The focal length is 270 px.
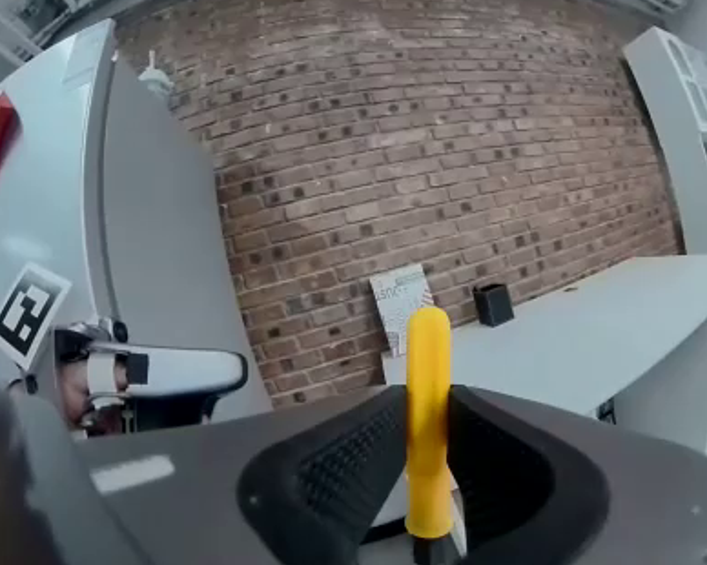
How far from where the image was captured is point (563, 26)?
2.736 feet

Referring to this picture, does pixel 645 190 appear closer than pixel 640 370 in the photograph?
No

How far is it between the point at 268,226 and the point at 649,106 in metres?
2.024

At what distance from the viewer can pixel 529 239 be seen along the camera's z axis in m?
0.908

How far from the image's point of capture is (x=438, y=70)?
87.9 centimetres

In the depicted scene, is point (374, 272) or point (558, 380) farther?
point (374, 272)

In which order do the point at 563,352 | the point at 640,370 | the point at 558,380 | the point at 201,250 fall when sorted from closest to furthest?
1. the point at 640,370
2. the point at 558,380
3. the point at 563,352
4. the point at 201,250

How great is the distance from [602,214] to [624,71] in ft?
3.465

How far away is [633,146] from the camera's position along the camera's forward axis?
86.7 cm

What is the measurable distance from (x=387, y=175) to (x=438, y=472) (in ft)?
3.027

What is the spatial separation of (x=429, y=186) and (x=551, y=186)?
0.546m

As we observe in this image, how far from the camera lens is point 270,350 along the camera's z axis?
0.943 m

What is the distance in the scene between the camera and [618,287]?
65.9 centimetres

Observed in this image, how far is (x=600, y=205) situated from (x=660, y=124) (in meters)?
0.732

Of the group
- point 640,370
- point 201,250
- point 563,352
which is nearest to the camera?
point 640,370

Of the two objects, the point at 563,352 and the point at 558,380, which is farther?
the point at 563,352

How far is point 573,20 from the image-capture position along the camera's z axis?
32.58 inches

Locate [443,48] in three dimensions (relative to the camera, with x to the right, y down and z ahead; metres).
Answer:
(0.317, -0.977, 0.871)

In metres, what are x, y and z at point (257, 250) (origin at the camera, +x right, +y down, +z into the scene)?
(-0.317, -0.101, 0.928)

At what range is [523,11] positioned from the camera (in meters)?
0.841

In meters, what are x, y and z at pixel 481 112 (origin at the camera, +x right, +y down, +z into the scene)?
(0.478, -0.682, 0.885)

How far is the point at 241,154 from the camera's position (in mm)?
912

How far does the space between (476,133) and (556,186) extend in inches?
16.55
